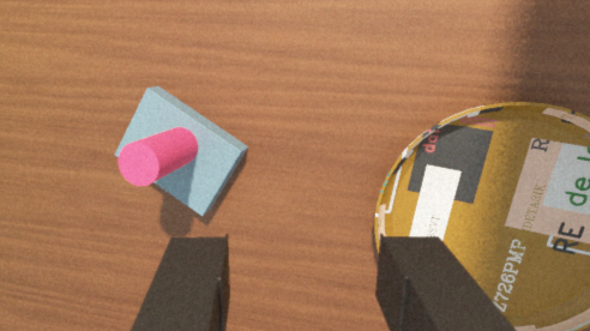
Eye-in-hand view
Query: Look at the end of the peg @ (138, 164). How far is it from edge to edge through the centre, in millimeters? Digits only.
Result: 27
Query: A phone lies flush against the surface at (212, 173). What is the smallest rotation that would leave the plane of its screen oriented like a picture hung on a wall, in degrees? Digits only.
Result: 90
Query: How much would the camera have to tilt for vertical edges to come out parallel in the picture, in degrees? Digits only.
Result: 72
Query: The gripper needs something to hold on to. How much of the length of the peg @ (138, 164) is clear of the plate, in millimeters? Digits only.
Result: 59
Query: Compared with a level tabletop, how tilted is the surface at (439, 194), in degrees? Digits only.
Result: 0
